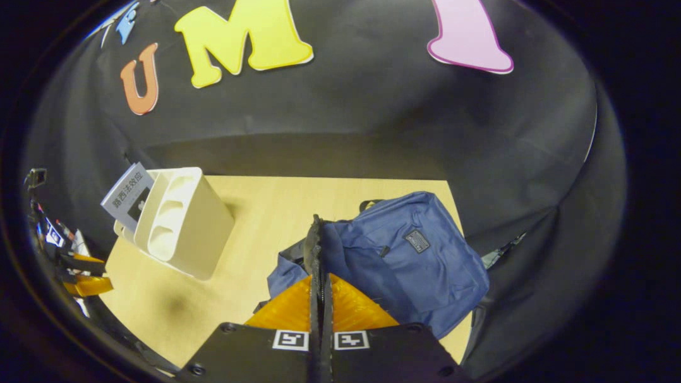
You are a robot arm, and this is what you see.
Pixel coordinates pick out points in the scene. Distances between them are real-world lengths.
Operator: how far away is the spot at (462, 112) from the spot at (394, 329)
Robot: 45.3 cm
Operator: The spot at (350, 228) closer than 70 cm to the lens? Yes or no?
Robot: Yes
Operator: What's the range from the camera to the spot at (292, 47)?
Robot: 32.1 cm
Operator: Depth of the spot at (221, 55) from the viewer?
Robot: 33.3 cm
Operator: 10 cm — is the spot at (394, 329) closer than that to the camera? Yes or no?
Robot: Yes
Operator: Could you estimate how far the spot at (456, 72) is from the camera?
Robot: 29.6 cm
